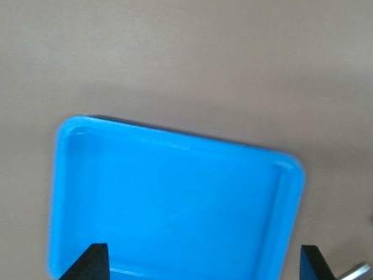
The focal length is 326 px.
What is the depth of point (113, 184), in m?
0.47
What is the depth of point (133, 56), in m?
0.43
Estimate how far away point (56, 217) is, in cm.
45.1
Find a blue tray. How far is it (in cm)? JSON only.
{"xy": [289, 187], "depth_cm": 43.9}
